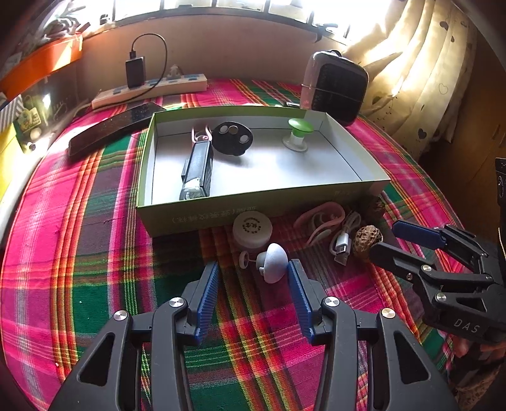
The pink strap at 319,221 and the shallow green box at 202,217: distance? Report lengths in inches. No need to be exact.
4 inches
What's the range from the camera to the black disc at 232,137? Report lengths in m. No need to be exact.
0.19 metres
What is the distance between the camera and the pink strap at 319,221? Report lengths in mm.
150 millimetres
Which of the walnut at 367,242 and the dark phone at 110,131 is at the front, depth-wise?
The walnut
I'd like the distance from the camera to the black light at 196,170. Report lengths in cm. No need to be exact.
14 centimetres
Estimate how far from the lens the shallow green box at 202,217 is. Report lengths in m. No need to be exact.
0.13 metres
